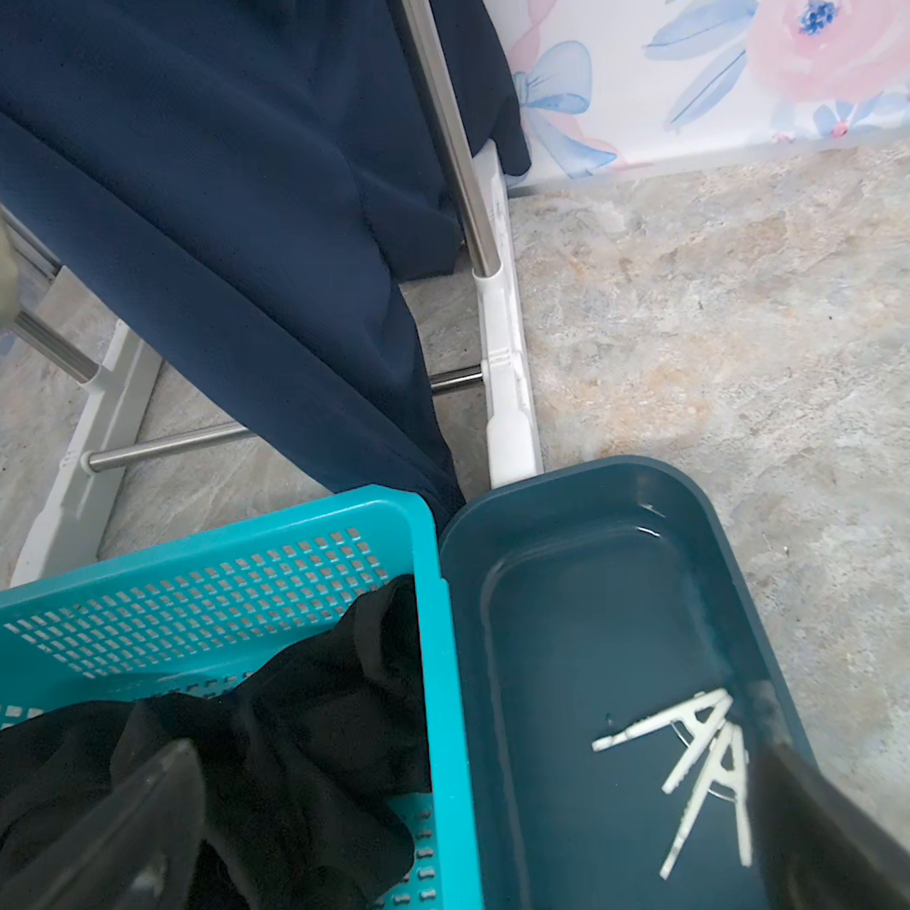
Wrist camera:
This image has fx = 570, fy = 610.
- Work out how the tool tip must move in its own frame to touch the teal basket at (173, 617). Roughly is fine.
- The TCP reaches the teal basket at (173, 617) after a tool-frame translation of 21 cm to the left, 18 cm down and 23 cm forward.
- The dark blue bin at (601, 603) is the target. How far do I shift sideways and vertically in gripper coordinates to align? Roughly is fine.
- In gripper coordinates, pointing the fingers straight at the dark blue bin at (601, 603) calls for a shift of 7 cm to the right and 16 cm down.
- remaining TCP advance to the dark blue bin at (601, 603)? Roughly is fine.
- Still 22 cm.
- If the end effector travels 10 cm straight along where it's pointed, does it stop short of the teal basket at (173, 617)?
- yes
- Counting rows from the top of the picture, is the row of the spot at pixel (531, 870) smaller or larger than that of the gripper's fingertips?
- The row number is larger for the spot at pixel (531, 870).
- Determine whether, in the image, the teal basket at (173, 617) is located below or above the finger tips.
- In the image, the teal basket at (173, 617) is above the finger tips.
